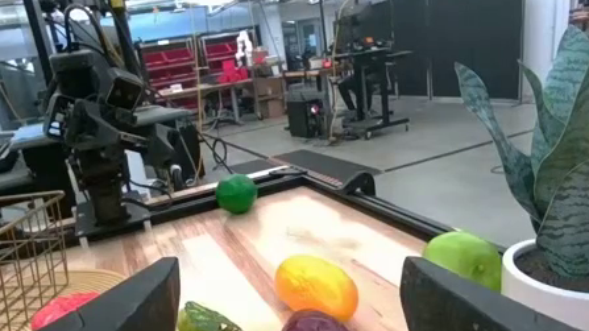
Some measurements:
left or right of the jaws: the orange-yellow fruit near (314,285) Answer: Right
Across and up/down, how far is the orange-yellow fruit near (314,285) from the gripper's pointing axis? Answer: 4.6 cm right; 15.3 cm down
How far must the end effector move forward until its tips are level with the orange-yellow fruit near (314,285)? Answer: 24.8 cm
